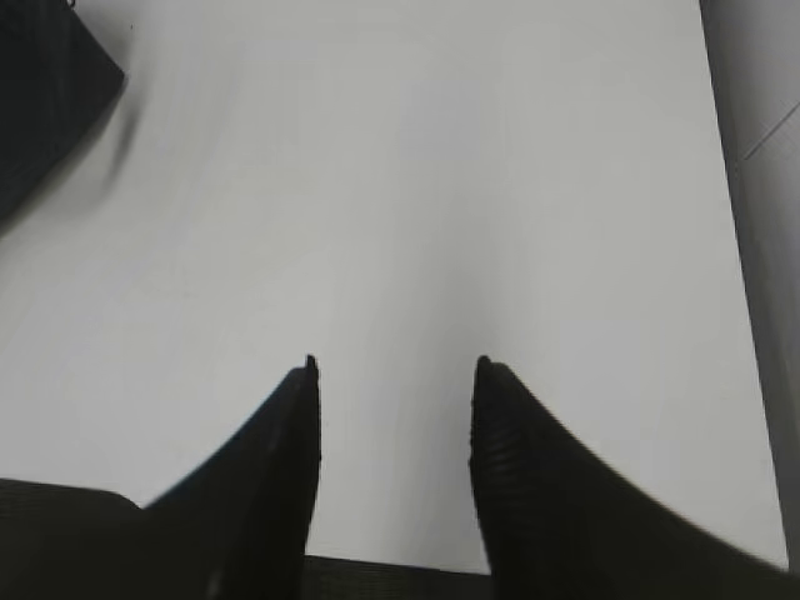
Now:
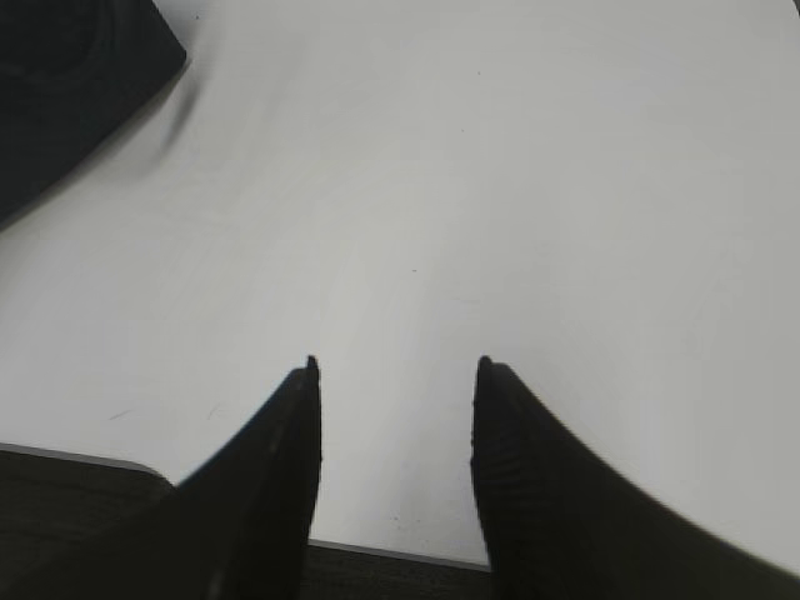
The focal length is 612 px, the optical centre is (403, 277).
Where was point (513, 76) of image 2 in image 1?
[438, 108]
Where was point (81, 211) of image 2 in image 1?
[35, 247]
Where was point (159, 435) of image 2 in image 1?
[124, 465]
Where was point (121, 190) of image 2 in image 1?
[71, 225]
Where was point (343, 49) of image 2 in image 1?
[279, 70]
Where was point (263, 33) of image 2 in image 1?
[200, 47]
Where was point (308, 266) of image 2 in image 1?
[248, 306]
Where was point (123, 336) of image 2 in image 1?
[85, 374]
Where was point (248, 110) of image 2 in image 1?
[188, 138]
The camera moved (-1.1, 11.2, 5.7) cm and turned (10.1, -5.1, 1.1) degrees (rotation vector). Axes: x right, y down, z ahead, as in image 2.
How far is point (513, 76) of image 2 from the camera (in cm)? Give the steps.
Same point in image 1: (438, 108)
Lens distortion: small
With the camera's turn undone = (438, 108) rotated by (-10.1, 5.1, -1.1) degrees = (489, 218)
Disparity in y = 218 - 76 = 142 px
Pixels from centre = 218 - 277 = -59 px
Depth = (focal length * move down - pixels from centre * move ahead) / disparity = (612 * 11.2 - (-59) * 5.7) / 142 = (6854.4 - (-336.3)) / 142 = 7190.7 / 142 = 50.6 cm
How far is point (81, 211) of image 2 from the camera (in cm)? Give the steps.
Same point in image 1: (35, 247)
Lens distortion: small
With the camera's turn undone = (35, 247) rotated by (-10.1, 5.1, -1.1) degrees = (104, 361)
Disparity in y = 361 - 211 = 150 px
Pixels from centre = 361 - 277 = 84 px
Depth = (focal length * move down - pixels from centre * move ahead) / disparity = (612 * 11.2 - 84 * 5.7) / 150 = (6854.4 - 478.8) / 150 = 6375.6 / 150 = 42.5 cm
